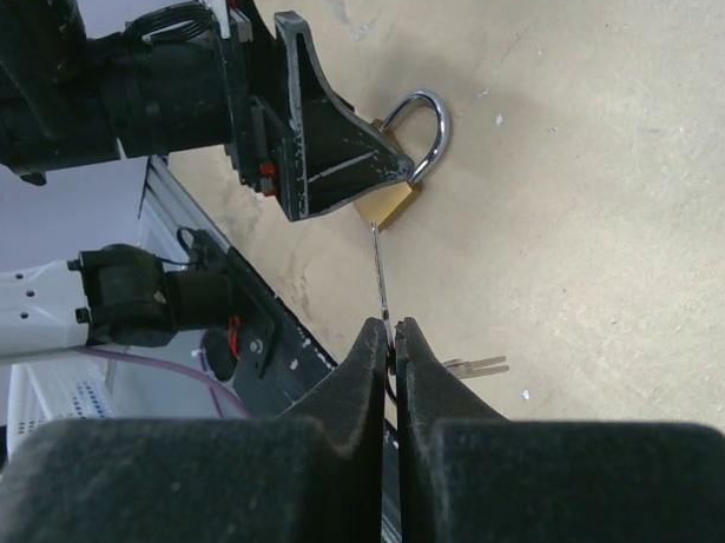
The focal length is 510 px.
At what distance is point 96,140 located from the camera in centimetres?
25.5

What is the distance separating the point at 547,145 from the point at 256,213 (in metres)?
0.326

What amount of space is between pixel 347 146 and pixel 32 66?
0.461ft

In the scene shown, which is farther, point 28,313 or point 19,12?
point 28,313

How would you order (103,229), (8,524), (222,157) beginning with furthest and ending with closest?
(103,229), (222,157), (8,524)

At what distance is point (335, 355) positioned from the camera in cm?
43.7

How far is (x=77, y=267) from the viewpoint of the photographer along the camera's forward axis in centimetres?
44.9

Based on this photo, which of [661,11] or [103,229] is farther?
[103,229]

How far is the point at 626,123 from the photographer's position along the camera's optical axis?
0.808 ft

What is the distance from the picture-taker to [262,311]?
1.661 ft

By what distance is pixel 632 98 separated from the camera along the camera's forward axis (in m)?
0.244

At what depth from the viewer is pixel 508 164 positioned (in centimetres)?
30.0

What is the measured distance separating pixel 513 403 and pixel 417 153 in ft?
0.582

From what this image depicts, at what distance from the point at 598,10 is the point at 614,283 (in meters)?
0.141

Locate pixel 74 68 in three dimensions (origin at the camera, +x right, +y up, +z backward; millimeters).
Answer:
(-124, 88, -229)

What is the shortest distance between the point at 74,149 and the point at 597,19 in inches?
10.57

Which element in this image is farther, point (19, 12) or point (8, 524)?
point (19, 12)

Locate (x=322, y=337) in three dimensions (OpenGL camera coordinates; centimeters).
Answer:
(-3.4, -5.8, -45.0)

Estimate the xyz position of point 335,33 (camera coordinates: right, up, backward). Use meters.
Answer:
(-0.021, 0.194, -0.420)

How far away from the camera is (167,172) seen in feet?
2.306

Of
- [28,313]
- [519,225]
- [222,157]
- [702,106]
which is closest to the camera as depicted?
[702,106]

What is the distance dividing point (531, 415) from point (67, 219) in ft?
2.228

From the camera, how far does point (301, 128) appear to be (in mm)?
248
